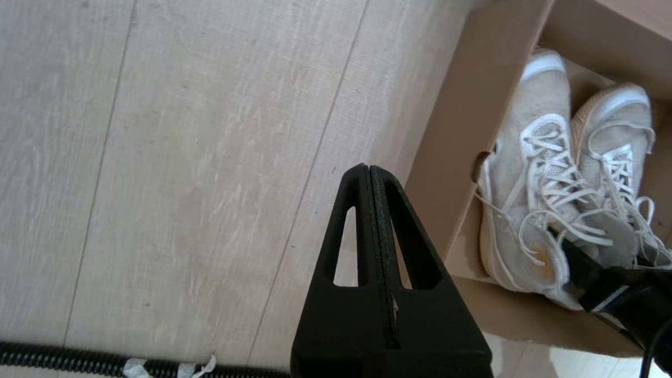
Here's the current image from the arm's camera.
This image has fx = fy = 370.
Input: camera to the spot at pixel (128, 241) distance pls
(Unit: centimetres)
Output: Approximately 40.1 cm.
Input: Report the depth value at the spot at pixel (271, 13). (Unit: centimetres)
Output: Roughly 37.4 cm from the viewpoint.
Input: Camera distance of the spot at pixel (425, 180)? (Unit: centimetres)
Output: Maybe 40.9 cm.
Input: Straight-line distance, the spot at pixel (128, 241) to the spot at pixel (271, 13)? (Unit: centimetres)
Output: About 28.7 cm.
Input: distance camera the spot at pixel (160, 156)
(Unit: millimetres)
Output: 387 mm.
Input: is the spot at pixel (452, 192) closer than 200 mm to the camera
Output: nope
